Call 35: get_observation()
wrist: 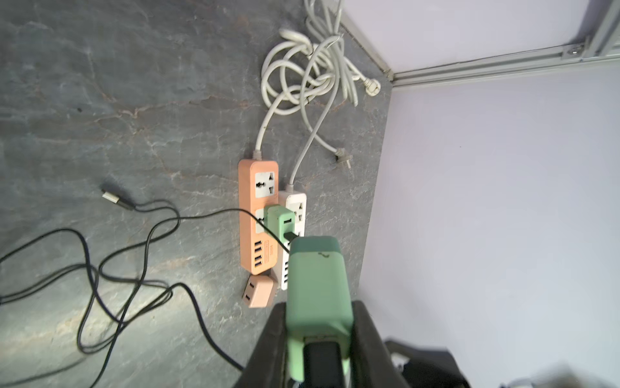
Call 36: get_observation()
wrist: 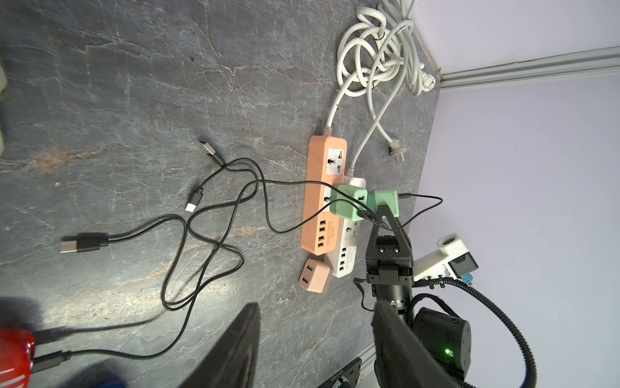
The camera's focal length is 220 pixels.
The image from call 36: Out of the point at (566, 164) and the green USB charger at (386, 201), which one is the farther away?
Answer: The point at (566, 164)
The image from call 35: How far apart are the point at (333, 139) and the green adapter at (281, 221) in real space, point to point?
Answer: 245 mm
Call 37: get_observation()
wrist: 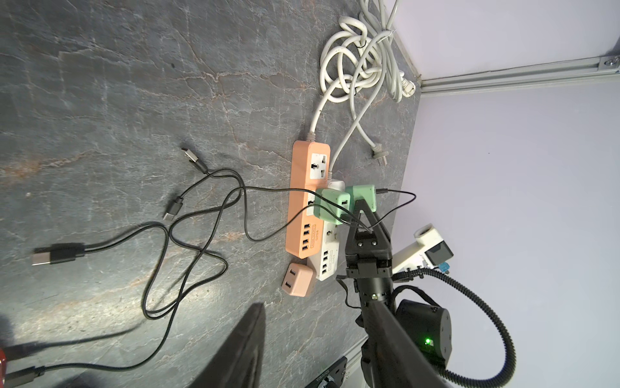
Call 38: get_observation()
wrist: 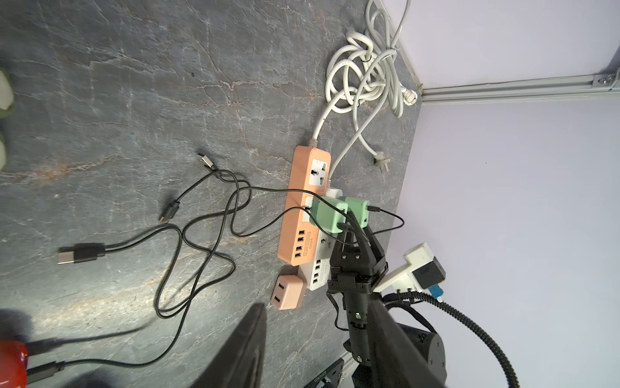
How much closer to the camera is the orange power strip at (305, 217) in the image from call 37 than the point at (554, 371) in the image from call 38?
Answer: 182 mm
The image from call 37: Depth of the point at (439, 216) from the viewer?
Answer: 644 mm
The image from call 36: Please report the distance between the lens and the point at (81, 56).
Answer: 150 mm
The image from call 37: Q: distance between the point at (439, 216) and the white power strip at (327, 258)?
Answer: 445 mm
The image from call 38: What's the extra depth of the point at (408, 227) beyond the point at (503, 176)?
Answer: 121 mm
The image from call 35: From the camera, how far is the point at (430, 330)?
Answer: 621 mm
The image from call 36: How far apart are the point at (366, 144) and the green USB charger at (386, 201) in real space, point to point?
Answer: 138 mm
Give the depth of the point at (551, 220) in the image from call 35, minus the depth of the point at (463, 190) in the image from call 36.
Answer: -134 mm
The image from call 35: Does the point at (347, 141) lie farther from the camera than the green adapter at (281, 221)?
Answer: Yep
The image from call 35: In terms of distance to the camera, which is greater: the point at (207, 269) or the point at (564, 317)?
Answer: The point at (564, 317)
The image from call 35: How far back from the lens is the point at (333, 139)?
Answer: 468 mm
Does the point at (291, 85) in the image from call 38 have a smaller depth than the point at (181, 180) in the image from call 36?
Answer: Nope
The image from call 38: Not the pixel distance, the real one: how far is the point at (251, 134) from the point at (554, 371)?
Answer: 801 mm
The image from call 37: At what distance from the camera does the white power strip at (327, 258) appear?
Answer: 369 mm
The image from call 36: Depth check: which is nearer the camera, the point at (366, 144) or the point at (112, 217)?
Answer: The point at (112, 217)
